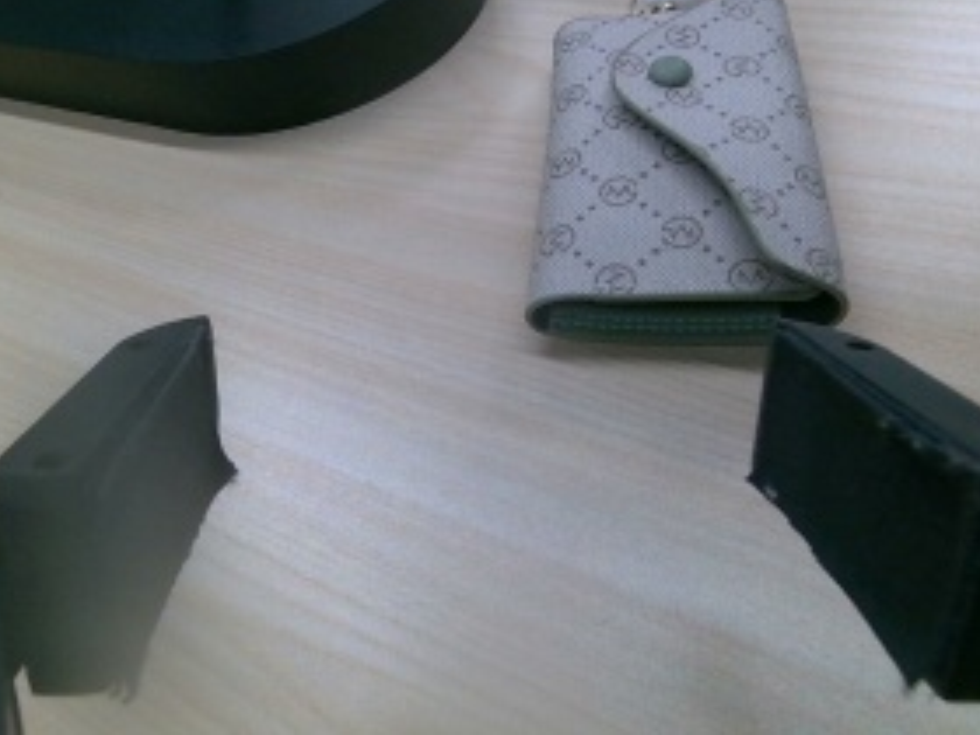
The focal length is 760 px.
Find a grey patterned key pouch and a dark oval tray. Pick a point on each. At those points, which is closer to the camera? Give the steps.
Grey patterned key pouch: pixel (684, 253), depth ≈ 16.2 cm
Dark oval tray: pixel (215, 15), depth ≈ 29.7 cm
Comparison: 16.2 < 29.7
Closer: grey patterned key pouch
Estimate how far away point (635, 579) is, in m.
0.145
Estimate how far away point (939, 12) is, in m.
0.219
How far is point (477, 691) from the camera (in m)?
0.139
